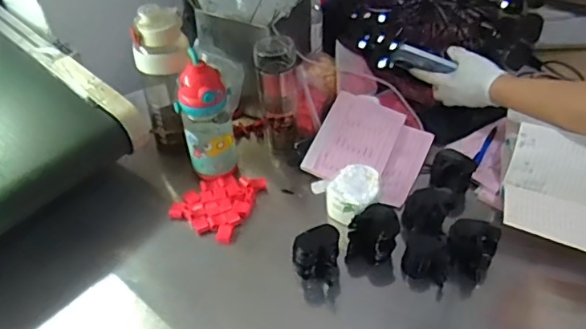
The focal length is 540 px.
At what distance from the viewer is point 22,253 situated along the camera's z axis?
91.8 cm

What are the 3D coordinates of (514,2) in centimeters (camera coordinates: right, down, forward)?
(44.9, -32.9, 109.7)

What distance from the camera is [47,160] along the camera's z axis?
0.75 meters

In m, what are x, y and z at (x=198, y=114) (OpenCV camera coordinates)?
(-0.142, -0.076, 0.816)

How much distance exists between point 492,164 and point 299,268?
384 mm

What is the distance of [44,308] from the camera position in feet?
3.17

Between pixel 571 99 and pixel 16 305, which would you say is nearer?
pixel 571 99

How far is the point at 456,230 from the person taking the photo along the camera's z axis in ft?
2.48

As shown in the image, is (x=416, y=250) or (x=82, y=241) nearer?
(x=416, y=250)

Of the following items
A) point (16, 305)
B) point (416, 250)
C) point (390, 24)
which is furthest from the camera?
point (390, 24)

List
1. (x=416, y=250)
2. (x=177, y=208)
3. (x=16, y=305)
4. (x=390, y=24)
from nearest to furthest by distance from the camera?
1. (x=416, y=250)
2. (x=177, y=208)
3. (x=16, y=305)
4. (x=390, y=24)

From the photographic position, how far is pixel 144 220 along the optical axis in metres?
1.01

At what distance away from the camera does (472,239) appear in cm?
72.0

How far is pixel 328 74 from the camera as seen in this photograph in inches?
38.12

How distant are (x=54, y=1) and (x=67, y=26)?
4.5 cm

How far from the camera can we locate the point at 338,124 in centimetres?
92.1

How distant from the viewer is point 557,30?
1141 millimetres

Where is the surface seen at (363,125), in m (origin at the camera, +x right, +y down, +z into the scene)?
(0.120, -0.067, 0.929)

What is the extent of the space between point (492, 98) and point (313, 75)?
0.988 ft

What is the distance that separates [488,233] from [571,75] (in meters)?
0.44

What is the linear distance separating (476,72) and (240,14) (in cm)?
40.7

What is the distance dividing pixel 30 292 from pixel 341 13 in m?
0.77
